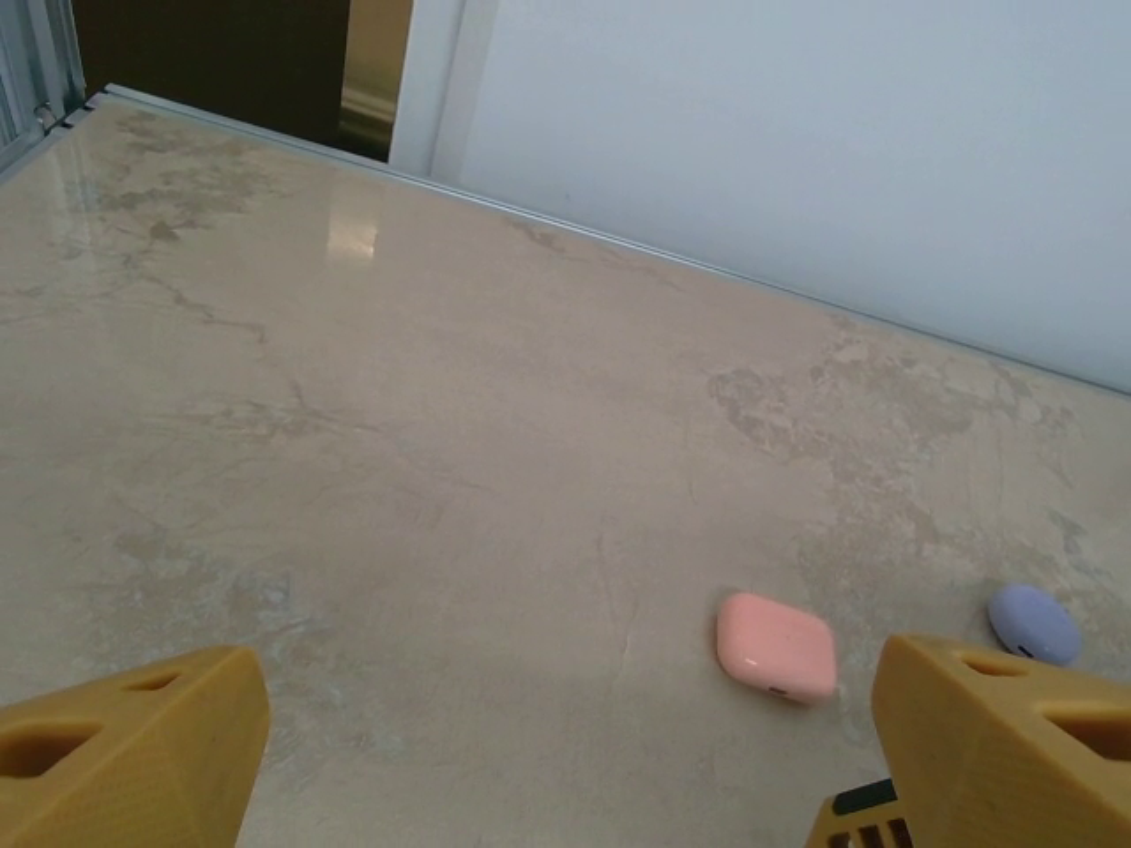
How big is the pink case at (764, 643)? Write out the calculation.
Real size ≈ 5.9 cm
Edge pixels: (717, 627), (834, 668)
Size in the image = √((834 − 717)² + (668 − 627)²) = 124 px
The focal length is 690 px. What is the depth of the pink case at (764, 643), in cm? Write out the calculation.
Distance from the camera = focal length × real size / size in the image = 690 × 5.9 / 124 = 32.8 cm
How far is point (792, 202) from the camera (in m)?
0.644
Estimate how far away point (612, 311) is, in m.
0.503
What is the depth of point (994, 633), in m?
0.402
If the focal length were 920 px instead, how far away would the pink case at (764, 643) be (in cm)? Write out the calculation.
Distance from the camera = focal length × real size / size in the image = 920 × 5.9 / 124 = 43.8 cm
